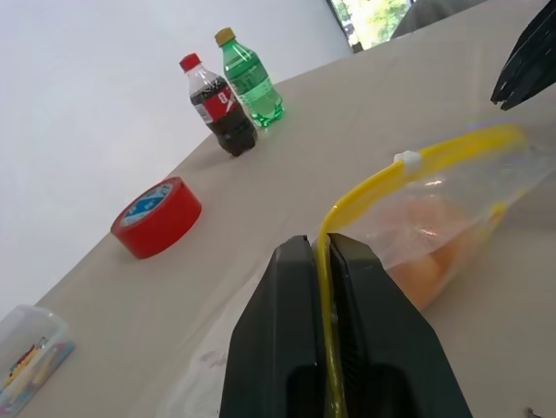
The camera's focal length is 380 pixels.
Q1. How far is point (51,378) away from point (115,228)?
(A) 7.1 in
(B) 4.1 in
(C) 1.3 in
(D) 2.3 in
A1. A

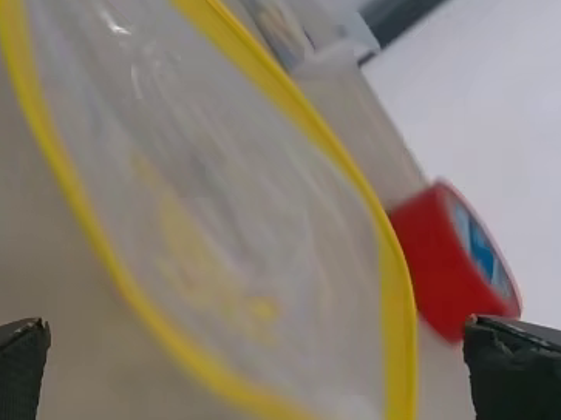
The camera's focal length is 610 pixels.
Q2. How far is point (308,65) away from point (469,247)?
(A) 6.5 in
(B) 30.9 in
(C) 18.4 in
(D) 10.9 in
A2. A

